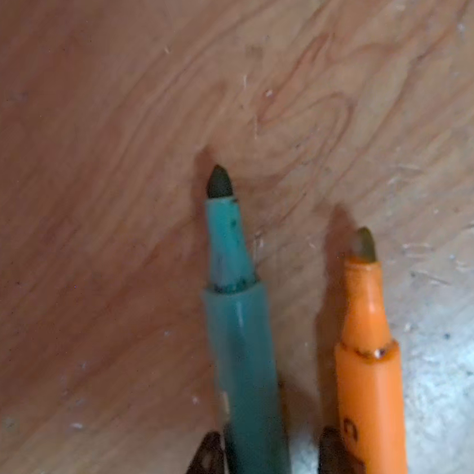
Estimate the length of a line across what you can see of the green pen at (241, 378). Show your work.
Real span ≈ 1.5 cm
Edges: (217, 382), (277, 373)
Span in the image = sqrt((277 - 217)^2 + (382 - 373)^2) = 61 px
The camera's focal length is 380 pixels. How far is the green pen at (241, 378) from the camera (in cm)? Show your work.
Depth = focal length * real span / span in the image = 380 * 1.5 / 61 = 9.3 cm
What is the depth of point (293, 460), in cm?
10.3
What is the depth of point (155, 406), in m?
0.105
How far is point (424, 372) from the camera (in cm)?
9.6
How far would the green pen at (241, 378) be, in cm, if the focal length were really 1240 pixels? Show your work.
Depth = focal length * real span / span in the image = 1240 * 1.5 / 61 = 30.5 cm
